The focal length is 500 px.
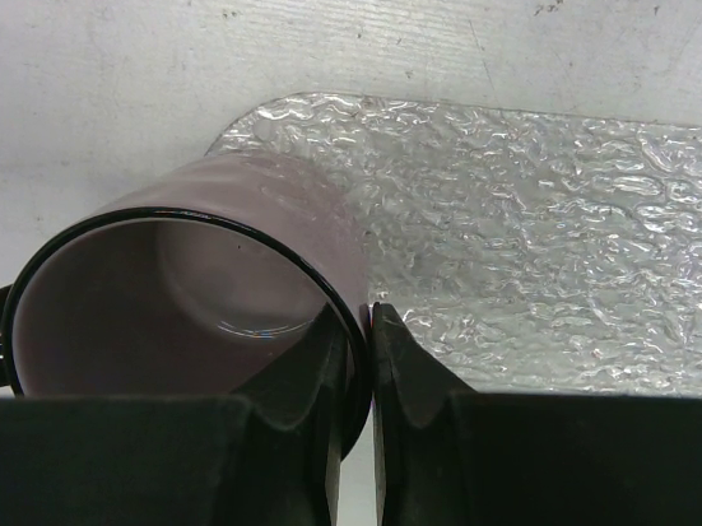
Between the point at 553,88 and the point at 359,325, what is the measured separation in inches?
4.89

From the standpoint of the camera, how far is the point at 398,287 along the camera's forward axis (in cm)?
21.5

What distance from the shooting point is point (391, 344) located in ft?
0.344

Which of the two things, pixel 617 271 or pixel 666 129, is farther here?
pixel 617 271

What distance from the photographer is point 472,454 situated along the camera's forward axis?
0.105 ft

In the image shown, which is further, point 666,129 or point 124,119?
point 124,119

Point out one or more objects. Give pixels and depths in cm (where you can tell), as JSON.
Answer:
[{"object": "mauve mug", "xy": [207, 291], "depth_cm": 18.0}, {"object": "clear bumpy tray", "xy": [575, 227]}]

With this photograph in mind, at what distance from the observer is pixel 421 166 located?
197 mm

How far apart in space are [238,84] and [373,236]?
8.0 centimetres

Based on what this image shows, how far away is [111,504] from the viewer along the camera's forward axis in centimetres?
3.0

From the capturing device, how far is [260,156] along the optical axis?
0.630ft

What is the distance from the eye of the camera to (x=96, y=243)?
139 millimetres

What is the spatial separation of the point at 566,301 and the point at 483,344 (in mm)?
40

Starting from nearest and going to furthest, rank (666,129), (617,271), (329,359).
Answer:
(329,359), (666,129), (617,271)

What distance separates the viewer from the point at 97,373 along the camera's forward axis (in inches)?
5.68

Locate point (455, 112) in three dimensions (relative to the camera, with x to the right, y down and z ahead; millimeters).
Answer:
(40, -57, 189)

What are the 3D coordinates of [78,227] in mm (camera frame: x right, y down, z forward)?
(-60, -8, 111)

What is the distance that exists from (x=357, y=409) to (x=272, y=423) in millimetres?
88
